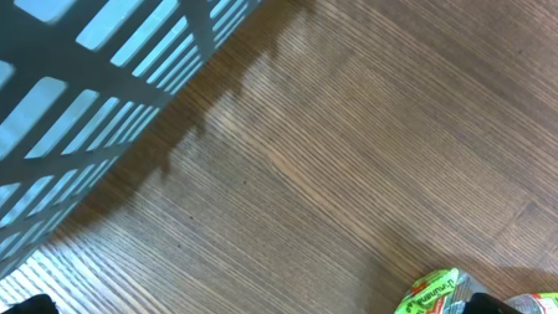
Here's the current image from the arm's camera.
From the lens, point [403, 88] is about 28.9 cm away.
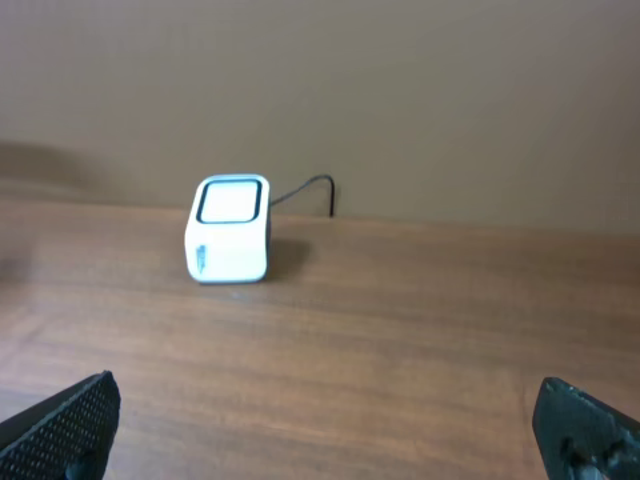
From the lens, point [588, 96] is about 49.9 cm away.
